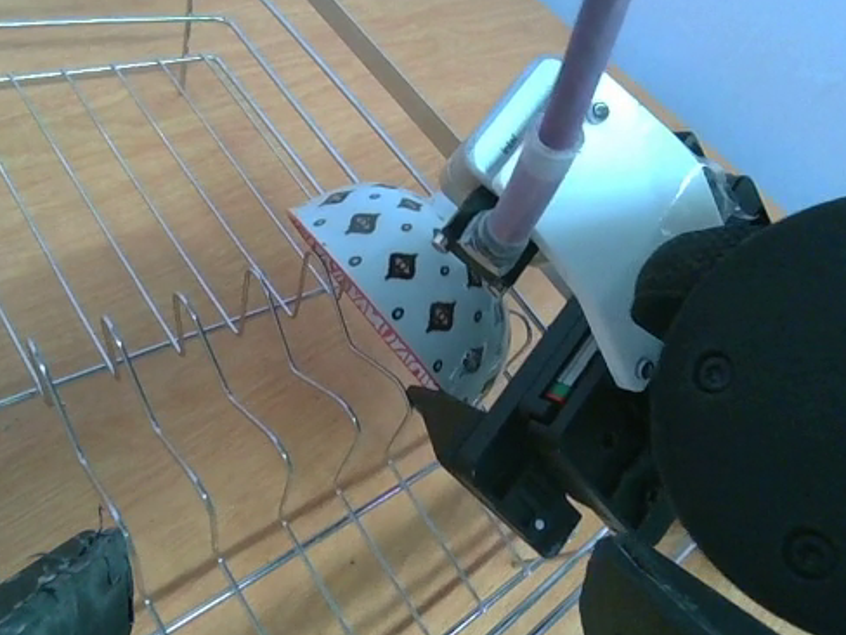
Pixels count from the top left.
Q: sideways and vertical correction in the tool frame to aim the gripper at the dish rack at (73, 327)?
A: 13.9 cm left, then 7.0 cm down
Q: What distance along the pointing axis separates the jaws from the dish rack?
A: 22.2 cm
